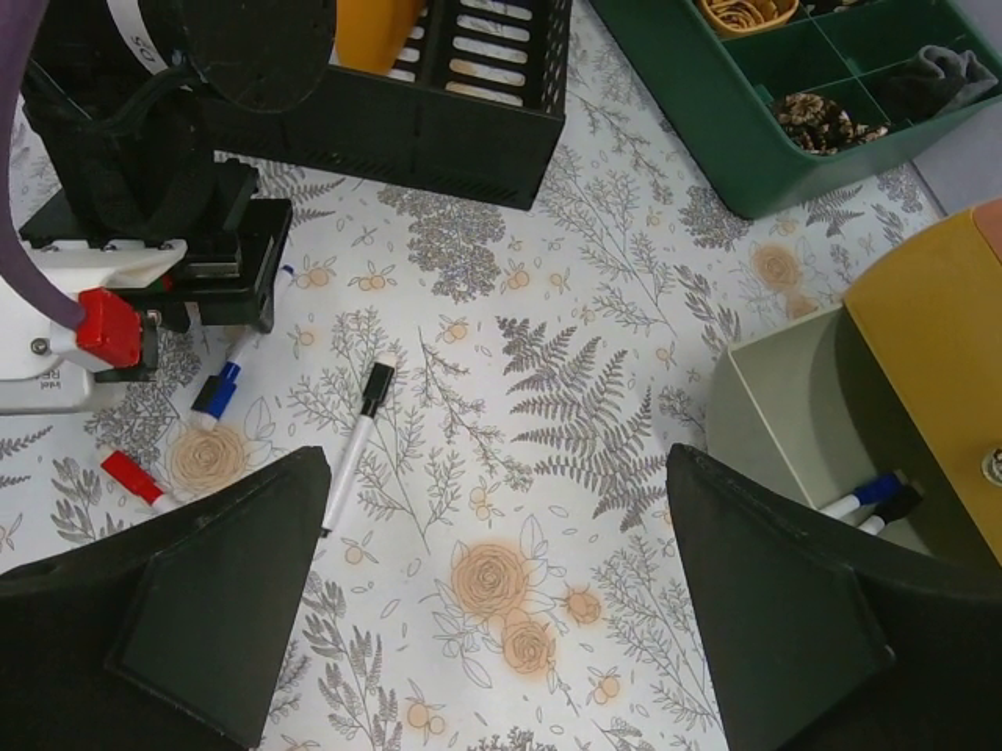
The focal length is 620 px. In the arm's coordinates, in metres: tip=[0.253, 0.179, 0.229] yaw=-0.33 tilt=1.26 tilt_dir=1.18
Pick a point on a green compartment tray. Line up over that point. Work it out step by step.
Green compartment tray: at (714, 86)
Going straight down, the gripper lands at: (421, 557)
Offset right in the picture: about 0.181 m
Offset up in the picture: about 0.315 m
Picture right, in the arm's axes = (cos(yaw), sin(yaw)) = (cos(-0.33), sin(-0.33)) = (0.946, -0.324)
Picture up, in the arm's axes = (-sin(yaw), cos(yaw)) = (0.324, 0.946)
Move = offset right * picture right + offset up * picture up = 0.181 * (0.946, -0.324) + 0.315 * (0.324, 0.946) = (0.273, 0.239) m
Goal = tip + move = (0.253, 0.179) + (0.273, 0.239) = (0.526, 0.418) m
Distance to move = sqrt(0.273^2 + 0.239^2) = 0.363 m
Lined up before the move (within 0.02 m)? 0.363 >= 0.02, so no
